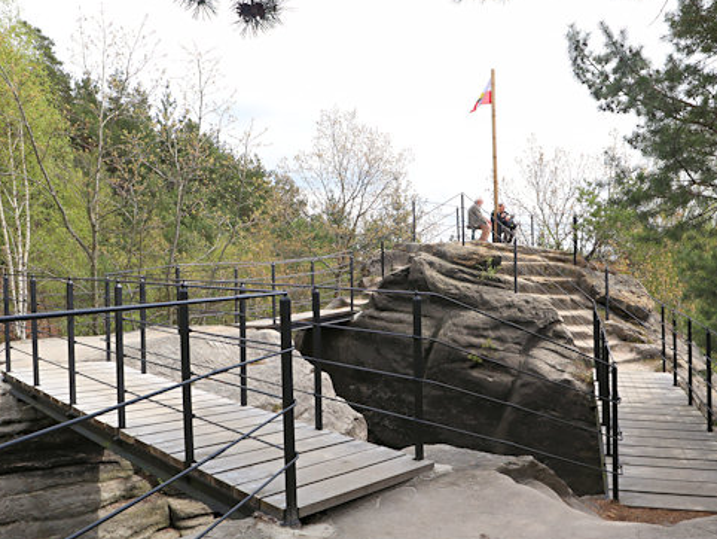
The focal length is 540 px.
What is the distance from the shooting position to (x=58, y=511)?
600 cm

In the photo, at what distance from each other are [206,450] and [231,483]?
72cm

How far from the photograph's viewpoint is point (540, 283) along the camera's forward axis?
11379 millimetres

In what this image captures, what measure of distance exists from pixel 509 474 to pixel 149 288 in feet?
51.7

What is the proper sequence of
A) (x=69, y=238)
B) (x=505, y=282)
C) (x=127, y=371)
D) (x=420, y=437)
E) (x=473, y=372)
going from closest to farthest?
(x=420, y=437)
(x=127, y=371)
(x=473, y=372)
(x=505, y=282)
(x=69, y=238)

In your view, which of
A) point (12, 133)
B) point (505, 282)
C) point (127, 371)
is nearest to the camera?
point (127, 371)

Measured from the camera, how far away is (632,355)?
9.66m

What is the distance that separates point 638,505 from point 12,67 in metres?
13.3

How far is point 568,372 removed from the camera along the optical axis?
7.27m

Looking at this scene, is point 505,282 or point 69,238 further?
point 69,238

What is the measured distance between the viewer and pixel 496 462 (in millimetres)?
3723

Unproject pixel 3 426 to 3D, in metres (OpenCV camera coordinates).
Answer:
(-3.88, 1.73, 6.11)

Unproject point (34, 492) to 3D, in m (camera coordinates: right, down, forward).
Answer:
(-3.51, 2.43, 6.04)

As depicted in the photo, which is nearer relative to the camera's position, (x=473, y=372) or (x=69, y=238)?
(x=473, y=372)

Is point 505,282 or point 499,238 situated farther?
point 499,238

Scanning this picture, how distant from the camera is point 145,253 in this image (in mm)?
16503

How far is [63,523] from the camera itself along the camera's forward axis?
5959mm

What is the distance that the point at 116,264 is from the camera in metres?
16.0

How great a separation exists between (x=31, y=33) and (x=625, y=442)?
14472 mm

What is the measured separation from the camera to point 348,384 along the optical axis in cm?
942

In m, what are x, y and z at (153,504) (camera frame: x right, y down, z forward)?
(-2.45, 2.82, 6.58)

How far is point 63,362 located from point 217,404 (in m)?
3.72

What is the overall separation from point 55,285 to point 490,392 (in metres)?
13.0
